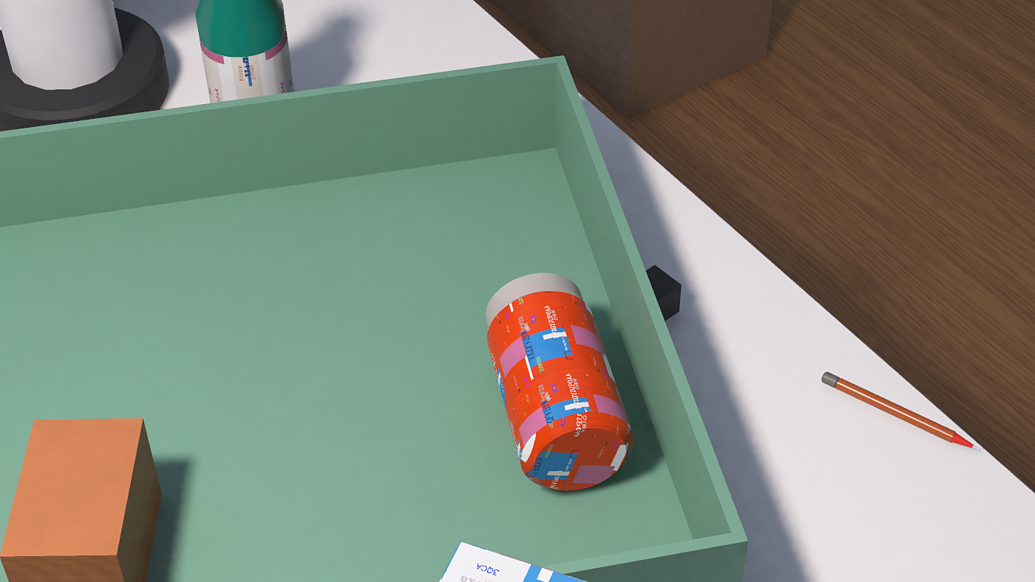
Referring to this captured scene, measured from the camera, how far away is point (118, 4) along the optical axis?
4.222ft

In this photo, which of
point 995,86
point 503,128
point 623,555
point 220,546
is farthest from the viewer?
point 995,86

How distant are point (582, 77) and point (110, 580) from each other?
1.45 metres

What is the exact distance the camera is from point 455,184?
113.4 cm

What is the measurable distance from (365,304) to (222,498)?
0.546 feet

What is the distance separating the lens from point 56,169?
1.08m

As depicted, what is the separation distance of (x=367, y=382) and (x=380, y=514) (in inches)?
3.86

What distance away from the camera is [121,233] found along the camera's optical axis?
110.3 centimetres

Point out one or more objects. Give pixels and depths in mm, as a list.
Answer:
- jar (557, 383): 923 mm

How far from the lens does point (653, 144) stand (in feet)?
7.01

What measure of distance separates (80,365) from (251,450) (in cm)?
12.9

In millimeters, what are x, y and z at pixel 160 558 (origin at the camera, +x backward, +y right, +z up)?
(-920, -192, -144)

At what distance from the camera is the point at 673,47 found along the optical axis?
2.13 metres

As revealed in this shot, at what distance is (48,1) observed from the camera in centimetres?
110.7

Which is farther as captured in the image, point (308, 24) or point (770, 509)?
point (308, 24)

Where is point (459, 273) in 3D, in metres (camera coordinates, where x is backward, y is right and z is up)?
(-1.074, -0.036, 0.011)

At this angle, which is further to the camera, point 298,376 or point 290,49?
point 290,49

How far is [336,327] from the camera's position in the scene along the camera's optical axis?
104.1cm
